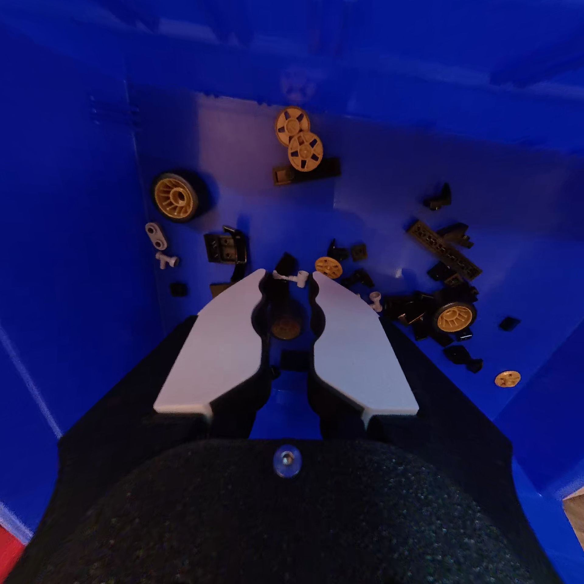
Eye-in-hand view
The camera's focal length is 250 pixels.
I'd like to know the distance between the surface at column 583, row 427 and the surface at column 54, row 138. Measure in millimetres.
approximately 289mm
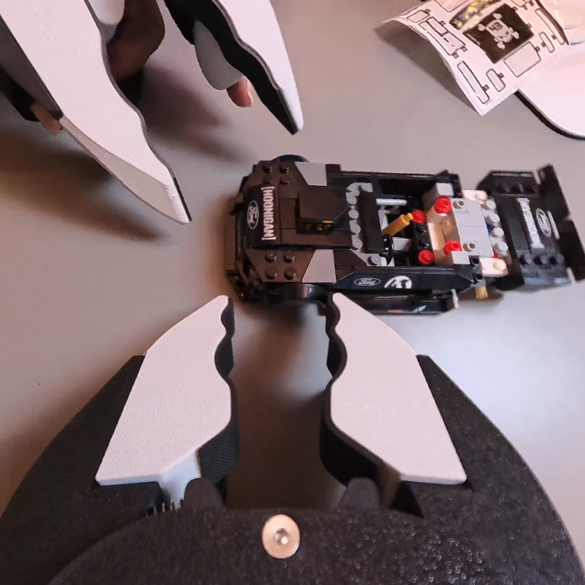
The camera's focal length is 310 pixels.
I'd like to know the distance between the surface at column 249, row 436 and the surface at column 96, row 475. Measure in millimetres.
approximately 82mm
